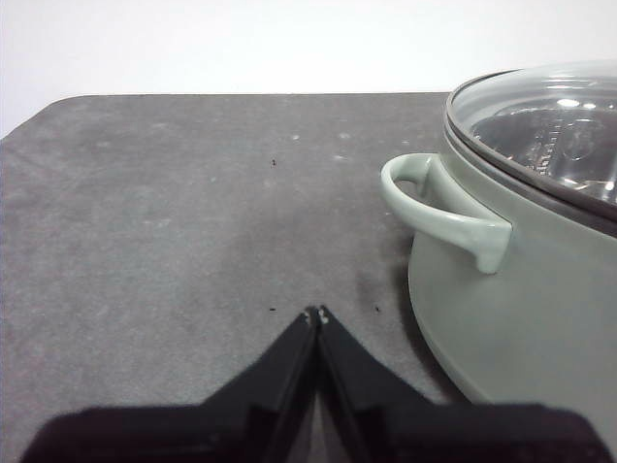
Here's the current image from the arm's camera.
### How far back from the lens is the surface at x=486, y=36, in inches?
28.4

### Please report the distance between the lens and the surface at x=146, y=157. (Unit: inches)
20.5

### From where the camera sits, does the surface at x=132, y=404 lie nearer than the surface at x=125, y=23?
yes

### I'd like the distance from the camera to the surface at x=246, y=380. (Unit: inches)
3.4

